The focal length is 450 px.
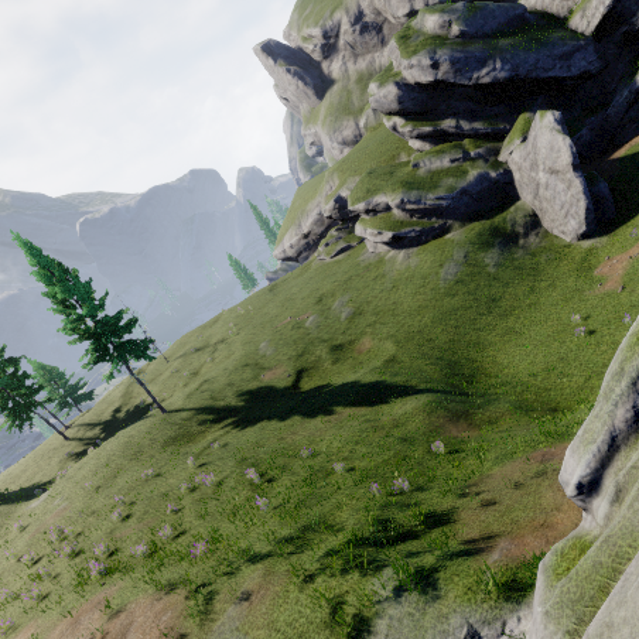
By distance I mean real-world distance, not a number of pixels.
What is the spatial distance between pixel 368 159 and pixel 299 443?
121ft

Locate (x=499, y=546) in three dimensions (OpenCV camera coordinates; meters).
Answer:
(4.48, 5.65, 10.38)

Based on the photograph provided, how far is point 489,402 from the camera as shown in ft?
73.6

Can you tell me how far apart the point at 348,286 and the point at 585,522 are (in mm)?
37431

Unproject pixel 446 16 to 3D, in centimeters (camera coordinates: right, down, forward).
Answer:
(1022, -2383, 3704)

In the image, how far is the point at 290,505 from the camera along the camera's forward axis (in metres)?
17.9

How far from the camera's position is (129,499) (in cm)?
2586

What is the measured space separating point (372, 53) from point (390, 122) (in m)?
26.9

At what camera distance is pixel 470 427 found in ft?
67.5

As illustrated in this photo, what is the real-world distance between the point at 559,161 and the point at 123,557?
3469 centimetres

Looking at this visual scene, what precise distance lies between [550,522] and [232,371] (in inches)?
1210

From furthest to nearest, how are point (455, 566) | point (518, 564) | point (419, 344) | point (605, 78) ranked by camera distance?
1. point (605, 78)
2. point (419, 344)
3. point (455, 566)
4. point (518, 564)

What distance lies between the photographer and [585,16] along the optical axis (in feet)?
107

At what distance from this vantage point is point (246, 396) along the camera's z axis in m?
33.9

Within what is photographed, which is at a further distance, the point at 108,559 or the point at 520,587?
the point at 108,559

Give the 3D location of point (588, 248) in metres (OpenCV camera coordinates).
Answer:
(18.81, -4.93, 30.13)

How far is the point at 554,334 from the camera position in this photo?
83.2 feet

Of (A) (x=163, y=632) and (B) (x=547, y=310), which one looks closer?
(A) (x=163, y=632)

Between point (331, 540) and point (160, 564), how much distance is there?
7746mm

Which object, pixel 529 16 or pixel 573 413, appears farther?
pixel 529 16

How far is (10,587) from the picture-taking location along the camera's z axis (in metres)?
23.7

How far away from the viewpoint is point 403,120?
43.2 meters

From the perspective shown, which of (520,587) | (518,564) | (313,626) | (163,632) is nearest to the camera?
(520,587)
